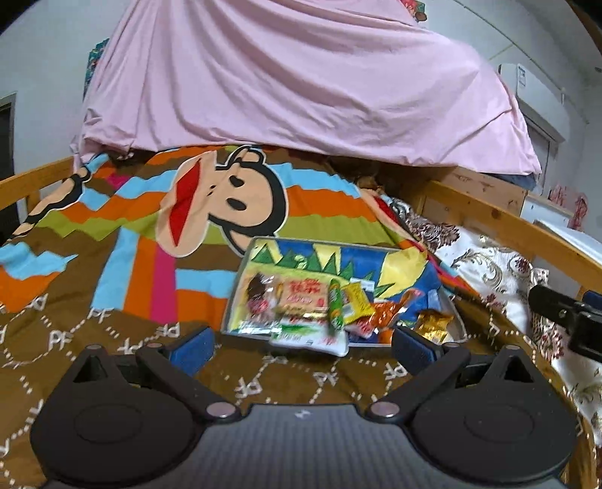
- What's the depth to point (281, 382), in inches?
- 12.1 in
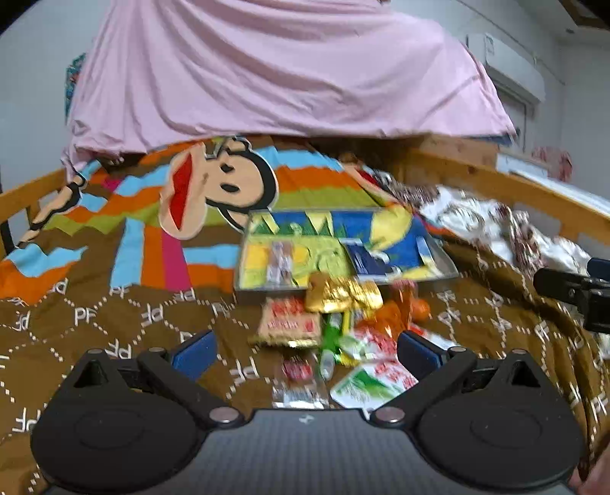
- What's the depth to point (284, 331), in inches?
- 12.4 in
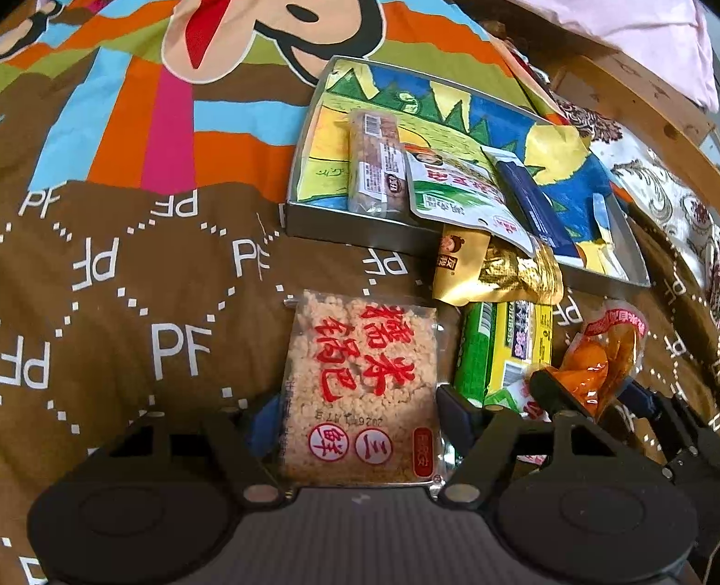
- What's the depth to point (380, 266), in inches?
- 9.1 in
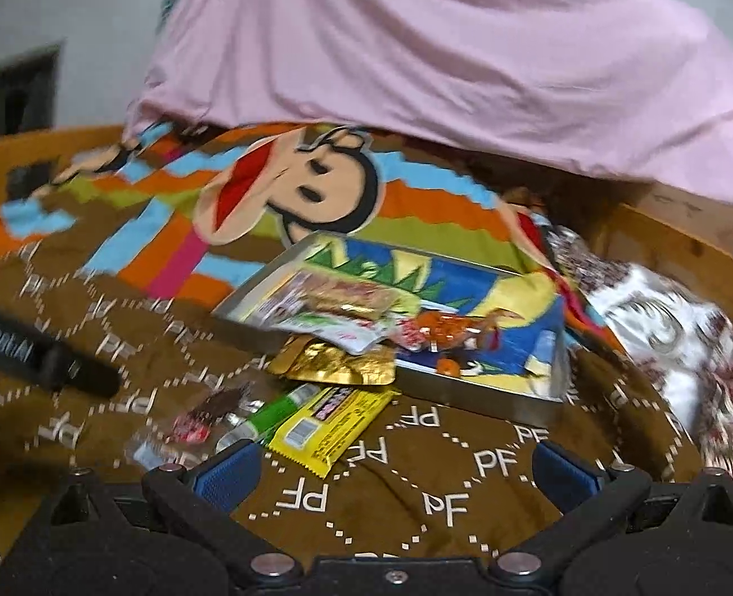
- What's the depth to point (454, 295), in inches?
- 21.4 in
